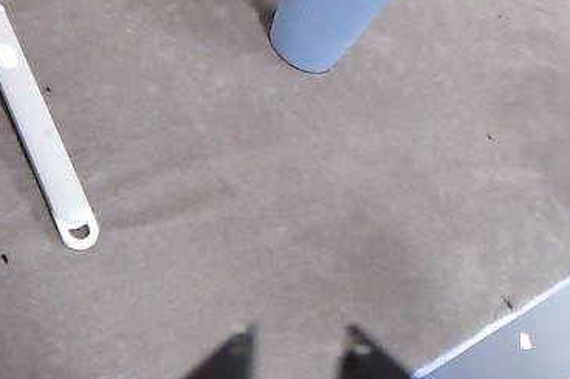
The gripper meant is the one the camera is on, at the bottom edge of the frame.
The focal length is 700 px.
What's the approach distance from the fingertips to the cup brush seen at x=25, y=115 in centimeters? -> 27.1 cm.
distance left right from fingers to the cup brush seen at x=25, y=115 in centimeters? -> Left by 15.0 cm.
